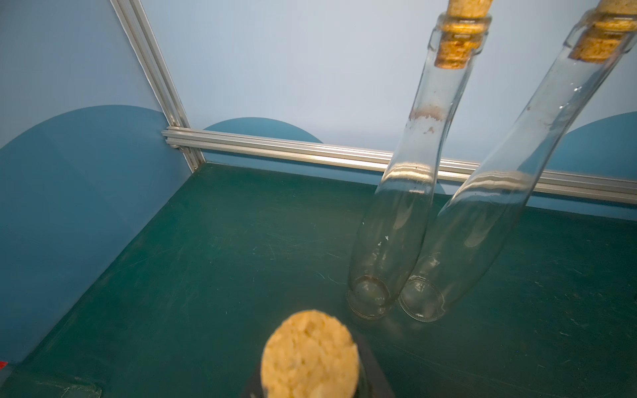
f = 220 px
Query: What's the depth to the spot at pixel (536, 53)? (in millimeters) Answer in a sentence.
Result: Looking through the camera, the spot at pixel (536, 53) is about 335 mm away.
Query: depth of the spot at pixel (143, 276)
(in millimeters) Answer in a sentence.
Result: The distance from the camera to the spot at pixel (143, 276) is 382 mm.
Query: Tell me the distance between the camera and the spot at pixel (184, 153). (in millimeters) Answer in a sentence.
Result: Seen from the camera, the spot at pixel (184, 153) lies at a depth of 587 mm.
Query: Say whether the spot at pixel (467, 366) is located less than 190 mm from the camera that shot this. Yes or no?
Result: no
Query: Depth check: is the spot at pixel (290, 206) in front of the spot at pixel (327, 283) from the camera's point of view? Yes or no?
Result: no
